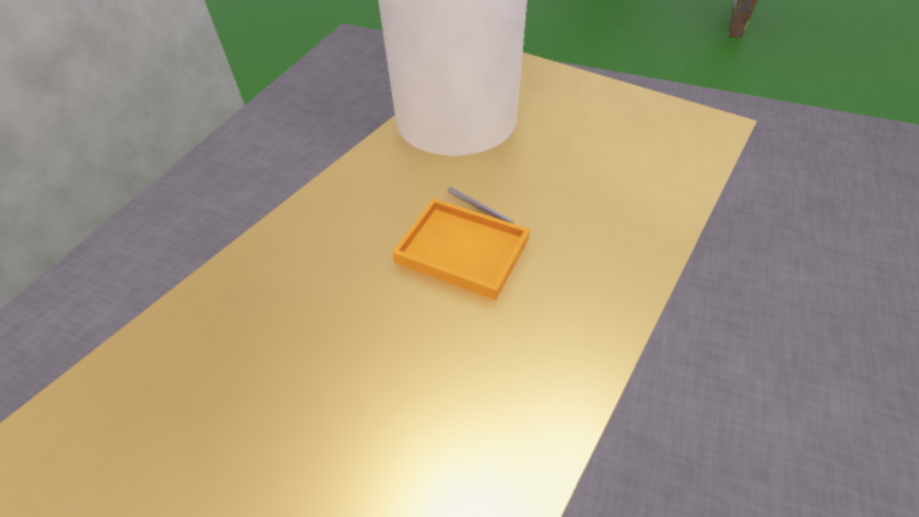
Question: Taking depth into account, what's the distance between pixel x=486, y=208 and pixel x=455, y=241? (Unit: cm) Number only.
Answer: 4

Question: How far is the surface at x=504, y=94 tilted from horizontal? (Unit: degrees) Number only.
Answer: 89

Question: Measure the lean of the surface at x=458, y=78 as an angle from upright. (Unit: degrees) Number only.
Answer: 1

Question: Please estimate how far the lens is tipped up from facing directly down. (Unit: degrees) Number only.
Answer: 41

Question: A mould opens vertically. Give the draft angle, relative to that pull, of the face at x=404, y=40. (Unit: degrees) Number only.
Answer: 1

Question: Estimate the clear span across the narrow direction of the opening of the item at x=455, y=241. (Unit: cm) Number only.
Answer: 6

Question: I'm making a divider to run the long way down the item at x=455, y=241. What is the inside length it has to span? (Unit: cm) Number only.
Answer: 7

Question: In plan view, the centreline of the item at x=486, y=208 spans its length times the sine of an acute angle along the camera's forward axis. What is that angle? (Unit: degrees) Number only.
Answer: 40

